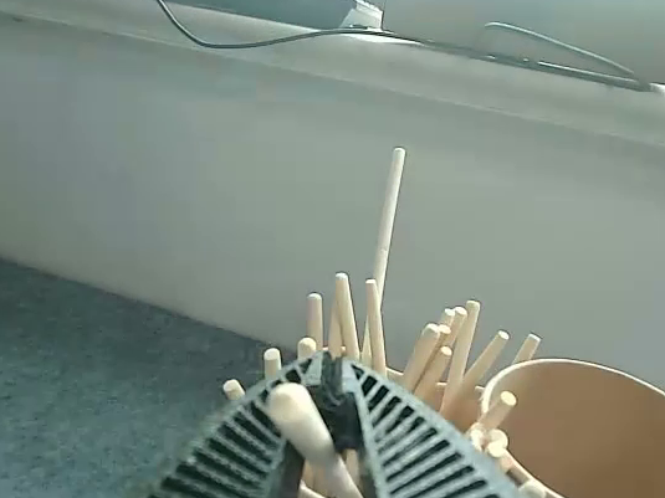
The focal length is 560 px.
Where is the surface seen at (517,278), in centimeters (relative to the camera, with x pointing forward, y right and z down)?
(40.3, 13.6, 2.2)

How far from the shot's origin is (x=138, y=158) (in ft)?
1.63

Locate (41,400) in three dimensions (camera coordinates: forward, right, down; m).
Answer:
(0.420, -0.210, 0.110)

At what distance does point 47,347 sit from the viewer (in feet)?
1.58

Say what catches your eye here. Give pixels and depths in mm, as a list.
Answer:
- pale wall (143, 149): 490 mm
- cups (617, 460): 197 mm

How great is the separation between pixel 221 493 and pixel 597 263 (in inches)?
13.93

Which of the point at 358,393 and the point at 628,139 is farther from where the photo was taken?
the point at 628,139

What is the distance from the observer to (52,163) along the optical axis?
538 millimetres

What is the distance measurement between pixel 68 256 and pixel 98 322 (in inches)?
3.54

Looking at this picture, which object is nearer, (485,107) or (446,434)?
(446,434)

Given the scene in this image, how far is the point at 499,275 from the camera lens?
16.06 inches

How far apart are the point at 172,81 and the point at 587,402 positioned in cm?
38.2

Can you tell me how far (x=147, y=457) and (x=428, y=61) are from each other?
0.32 metres

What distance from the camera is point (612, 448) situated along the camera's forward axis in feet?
0.65

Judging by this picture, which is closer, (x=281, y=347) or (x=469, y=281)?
(x=469, y=281)

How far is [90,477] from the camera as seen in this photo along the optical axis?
36.1cm

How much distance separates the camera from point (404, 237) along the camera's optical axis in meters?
0.43

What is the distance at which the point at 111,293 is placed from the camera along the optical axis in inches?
22.55
